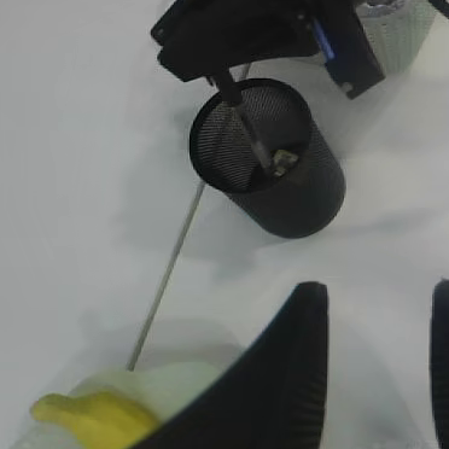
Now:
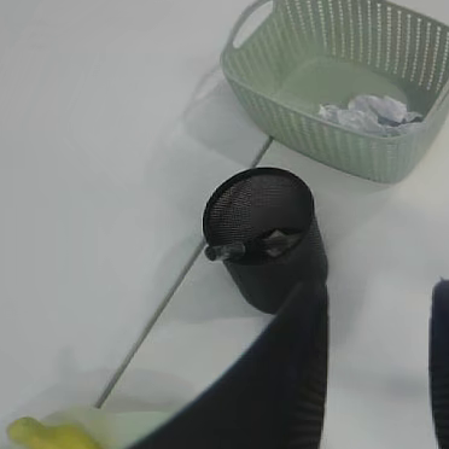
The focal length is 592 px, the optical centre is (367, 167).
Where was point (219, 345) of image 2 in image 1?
[244, 280]
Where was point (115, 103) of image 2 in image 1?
[79, 40]
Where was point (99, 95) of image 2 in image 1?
[60, 35]
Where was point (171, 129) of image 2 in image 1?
[145, 58]
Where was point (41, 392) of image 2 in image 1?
[72, 359]
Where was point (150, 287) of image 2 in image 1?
[160, 232]
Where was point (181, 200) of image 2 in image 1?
[173, 134]
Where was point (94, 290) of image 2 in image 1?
[103, 245]
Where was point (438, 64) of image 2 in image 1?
out of view
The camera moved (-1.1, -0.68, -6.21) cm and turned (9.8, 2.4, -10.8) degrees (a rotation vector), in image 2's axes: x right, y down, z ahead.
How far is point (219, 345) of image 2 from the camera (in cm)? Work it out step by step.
Match in image 1: (244, 280)
Lens distortion: small
With the camera's turn undone = (244, 280) rotated by (-9.8, -2.4, 10.8) degrees = (182, 361)
Shift in x = 182 - 219 = -37 px
Pixels from centre = 182 - 367 = -185 px
Depth = (focal length × move right - pixels from centre × move ahead) / shift = (592 × (-1.1) - (-185) × (-6.21)) / (-37) = (-651.2 - 1148.85) / (-37) = -1800.05 / (-37) = 48.6 cm
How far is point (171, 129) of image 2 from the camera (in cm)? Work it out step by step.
Match in image 1: (145, 58)
Lens distortion: small
With the camera's turn undone = (145, 58) rotated by (-9.8, -2.4, 10.8) degrees = (137, 117)
Shift in x = 137 - 171 = -34 px
Pixels from centre = 137 - 367 = -230 px
Depth = (focal length × move right - pixels from centre × move ahead) / shift = (592 × (-1.1) - (-230) × (-6.21)) / (-34) = (-651.2 - 1428.3) / (-34) = -2079.5 / (-34) = 61.2 cm
